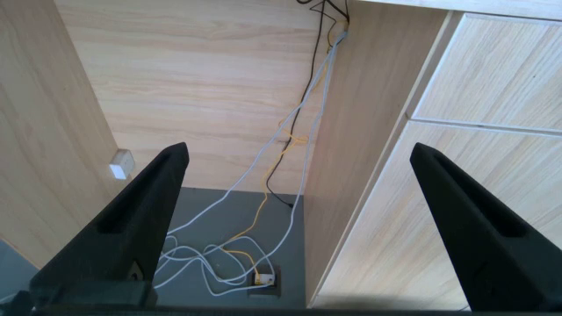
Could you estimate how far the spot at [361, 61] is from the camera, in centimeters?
About 60.3 cm from the camera.
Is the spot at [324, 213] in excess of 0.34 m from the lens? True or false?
true
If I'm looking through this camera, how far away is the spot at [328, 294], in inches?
Roughly 33.2 in from the viewpoint.
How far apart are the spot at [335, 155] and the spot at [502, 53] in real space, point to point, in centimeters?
It comes to 46.8 cm.
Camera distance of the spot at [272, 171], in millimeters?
That's 1216 mm.
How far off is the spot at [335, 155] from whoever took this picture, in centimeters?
Estimated at 75.6 cm.
